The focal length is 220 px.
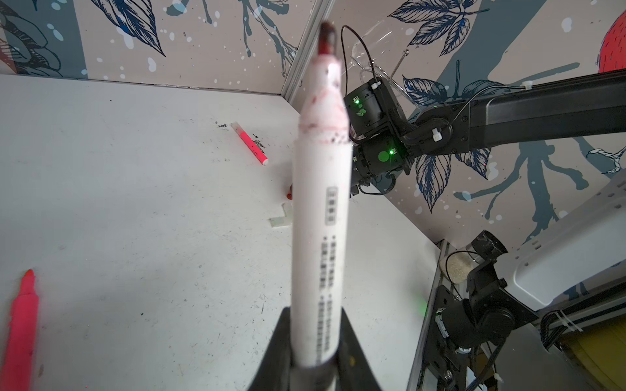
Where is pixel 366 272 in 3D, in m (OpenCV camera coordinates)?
(0.106, 0.146, 0.421)

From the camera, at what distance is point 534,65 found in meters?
0.464

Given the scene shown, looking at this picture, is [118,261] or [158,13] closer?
[118,261]

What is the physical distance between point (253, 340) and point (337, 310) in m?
0.251

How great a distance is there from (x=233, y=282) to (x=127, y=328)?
0.357ft

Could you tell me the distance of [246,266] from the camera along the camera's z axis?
1.033ft

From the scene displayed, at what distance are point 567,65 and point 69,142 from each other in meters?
0.878

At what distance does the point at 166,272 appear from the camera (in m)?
0.262

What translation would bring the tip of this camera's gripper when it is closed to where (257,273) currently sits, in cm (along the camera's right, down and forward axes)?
(-7.7, 6.0, 22.2)

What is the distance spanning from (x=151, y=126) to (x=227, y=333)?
36.5 cm

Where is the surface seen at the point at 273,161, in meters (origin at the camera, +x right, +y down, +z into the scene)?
(-0.090, -0.065, 0.516)

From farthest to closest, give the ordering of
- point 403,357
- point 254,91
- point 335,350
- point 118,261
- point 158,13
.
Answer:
point 254,91 > point 158,13 > point 403,357 > point 118,261 > point 335,350

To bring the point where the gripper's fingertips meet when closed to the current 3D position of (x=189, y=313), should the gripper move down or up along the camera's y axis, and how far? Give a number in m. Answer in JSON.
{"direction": "down", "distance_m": 0.078}

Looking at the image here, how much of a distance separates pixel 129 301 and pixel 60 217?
124 mm

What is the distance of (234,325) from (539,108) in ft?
1.343

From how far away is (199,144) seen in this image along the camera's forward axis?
43.3cm

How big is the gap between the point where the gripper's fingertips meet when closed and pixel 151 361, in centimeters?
21.4

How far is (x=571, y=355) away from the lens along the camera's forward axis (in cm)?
53.6

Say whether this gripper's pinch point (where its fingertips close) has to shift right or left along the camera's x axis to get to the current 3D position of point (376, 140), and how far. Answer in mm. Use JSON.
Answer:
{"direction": "right", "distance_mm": 98}

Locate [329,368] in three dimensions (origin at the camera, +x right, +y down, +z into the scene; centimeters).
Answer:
(0.5, 4.7, 6.2)

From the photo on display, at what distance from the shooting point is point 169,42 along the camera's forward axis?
1.638 feet

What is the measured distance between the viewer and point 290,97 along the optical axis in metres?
0.858

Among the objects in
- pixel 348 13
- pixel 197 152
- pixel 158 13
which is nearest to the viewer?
pixel 197 152

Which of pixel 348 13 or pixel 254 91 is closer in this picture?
pixel 348 13

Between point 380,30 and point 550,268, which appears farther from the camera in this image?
point 380,30

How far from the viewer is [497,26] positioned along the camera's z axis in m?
0.481

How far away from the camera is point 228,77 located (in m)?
0.657
